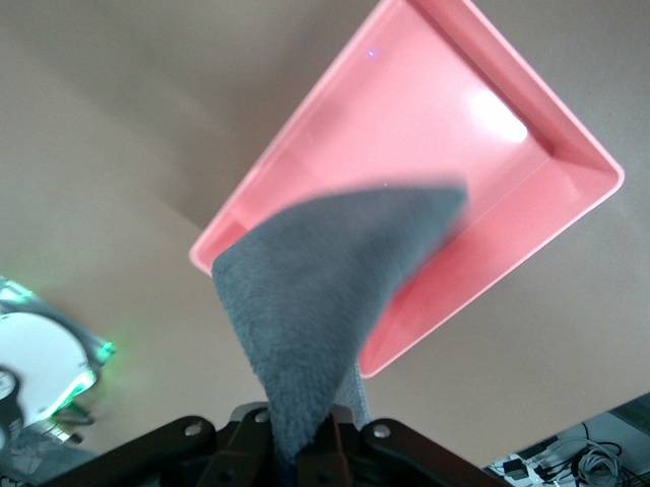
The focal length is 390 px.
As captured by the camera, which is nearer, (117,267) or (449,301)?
(449,301)

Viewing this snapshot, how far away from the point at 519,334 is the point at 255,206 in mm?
382

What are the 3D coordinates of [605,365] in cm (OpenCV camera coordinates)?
(38.0, 16.5, 53.2)

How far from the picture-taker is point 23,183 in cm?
47.7

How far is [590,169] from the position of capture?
348 mm

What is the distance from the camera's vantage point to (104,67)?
1.329 ft

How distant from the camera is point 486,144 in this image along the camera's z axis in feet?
1.344

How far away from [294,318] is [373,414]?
0.543m

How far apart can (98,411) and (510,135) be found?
0.761 m

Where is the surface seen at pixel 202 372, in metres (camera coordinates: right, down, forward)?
(-0.193, 0.198, 0.606)

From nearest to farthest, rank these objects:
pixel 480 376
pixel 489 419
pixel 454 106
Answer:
pixel 454 106 < pixel 480 376 < pixel 489 419

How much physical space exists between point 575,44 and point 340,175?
25.3 centimetres

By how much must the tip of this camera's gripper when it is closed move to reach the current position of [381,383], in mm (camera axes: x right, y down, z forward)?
(91, 145, 418)

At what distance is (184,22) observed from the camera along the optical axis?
379 millimetres

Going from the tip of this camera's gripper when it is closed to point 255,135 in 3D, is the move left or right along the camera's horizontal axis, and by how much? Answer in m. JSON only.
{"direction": "left", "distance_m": 0.067}

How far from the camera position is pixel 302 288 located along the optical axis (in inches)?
5.73

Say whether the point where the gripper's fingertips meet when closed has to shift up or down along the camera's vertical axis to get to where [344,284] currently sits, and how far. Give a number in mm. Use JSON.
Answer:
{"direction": "up", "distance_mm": 45}

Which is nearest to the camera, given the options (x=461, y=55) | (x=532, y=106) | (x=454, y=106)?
(x=532, y=106)

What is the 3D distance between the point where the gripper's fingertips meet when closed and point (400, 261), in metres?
0.068

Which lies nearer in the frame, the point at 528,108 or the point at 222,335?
the point at 528,108

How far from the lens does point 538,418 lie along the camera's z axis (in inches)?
23.21

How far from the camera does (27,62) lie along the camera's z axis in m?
0.409

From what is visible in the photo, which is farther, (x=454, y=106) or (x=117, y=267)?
(x=117, y=267)

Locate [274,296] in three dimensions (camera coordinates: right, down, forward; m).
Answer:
(-0.019, 0.019, 0.143)

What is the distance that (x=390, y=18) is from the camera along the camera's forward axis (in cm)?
36.3

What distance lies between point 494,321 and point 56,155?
0.577 metres

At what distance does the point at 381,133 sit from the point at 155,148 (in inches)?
9.94
